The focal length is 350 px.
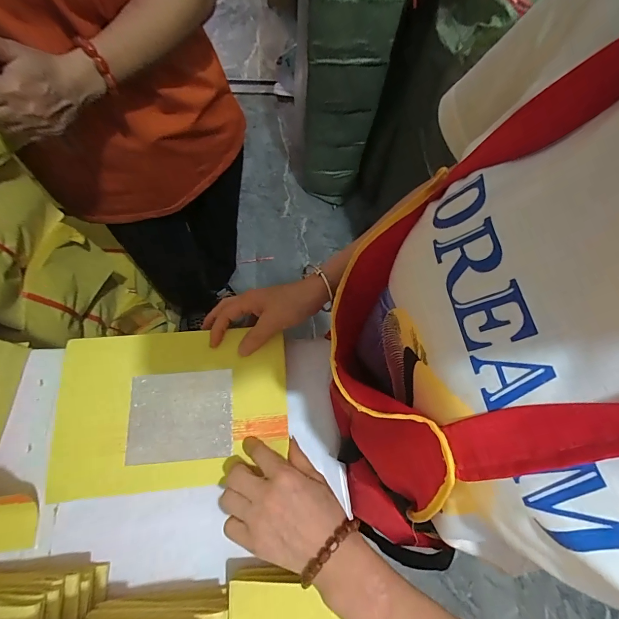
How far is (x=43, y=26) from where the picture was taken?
1.304ft

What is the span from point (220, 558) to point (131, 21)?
2.065 ft

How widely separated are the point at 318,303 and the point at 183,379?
170 mm

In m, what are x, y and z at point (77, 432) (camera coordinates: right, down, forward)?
(-0.238, 0.126, 0.355)

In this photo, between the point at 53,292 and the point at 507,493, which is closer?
the point at 507,493

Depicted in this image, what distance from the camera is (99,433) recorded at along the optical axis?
1.162ft

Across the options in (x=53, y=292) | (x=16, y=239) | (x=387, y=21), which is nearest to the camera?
(x=16, y=239)

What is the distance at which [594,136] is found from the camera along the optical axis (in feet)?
0.471

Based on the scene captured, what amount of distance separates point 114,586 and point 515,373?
407 millimetres

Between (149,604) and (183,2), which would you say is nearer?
(149,604)

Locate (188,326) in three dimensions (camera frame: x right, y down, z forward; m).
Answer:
(-0.463, 0.065, 1.320)

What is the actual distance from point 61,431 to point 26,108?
34.4 cm

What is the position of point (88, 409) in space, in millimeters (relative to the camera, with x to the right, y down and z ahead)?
(-230, 105, 362)

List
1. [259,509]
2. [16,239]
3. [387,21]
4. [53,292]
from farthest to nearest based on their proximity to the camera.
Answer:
[387,21] → [53,292] → [16,239] → [259,509]

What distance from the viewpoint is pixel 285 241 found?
1557 mm

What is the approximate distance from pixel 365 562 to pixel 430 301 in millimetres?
213

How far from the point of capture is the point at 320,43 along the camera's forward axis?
37.85 inches

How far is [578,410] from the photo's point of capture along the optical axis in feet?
0.424

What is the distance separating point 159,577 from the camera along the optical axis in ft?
1.107

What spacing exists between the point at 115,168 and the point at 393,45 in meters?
0.884

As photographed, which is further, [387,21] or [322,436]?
[387,21]

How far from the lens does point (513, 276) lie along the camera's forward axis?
0.152m

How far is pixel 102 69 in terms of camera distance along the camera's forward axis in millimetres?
414
